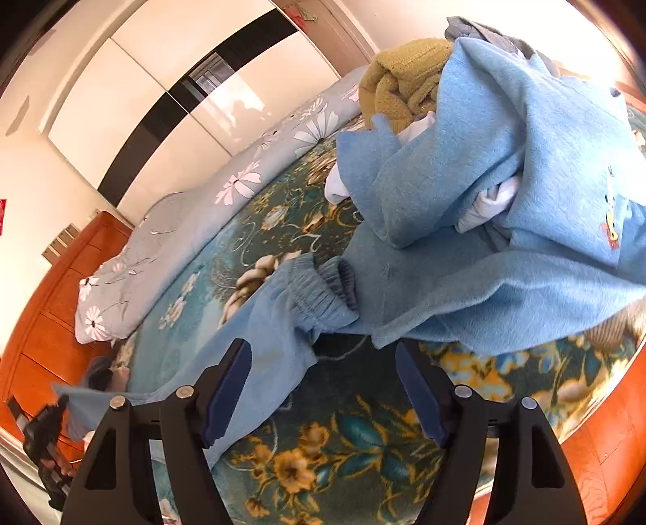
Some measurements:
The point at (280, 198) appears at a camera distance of 466 millimeters.
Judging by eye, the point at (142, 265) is 912 millimeters from the camera.
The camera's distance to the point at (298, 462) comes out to 141 millimeters.
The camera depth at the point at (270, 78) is 1287 millimeters.
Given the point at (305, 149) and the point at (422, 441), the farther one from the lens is the point at (305, 149).
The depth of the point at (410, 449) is 107 millimeters.
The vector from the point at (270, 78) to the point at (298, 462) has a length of 1921 millimeters.
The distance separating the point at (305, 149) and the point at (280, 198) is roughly 170 millimeters.
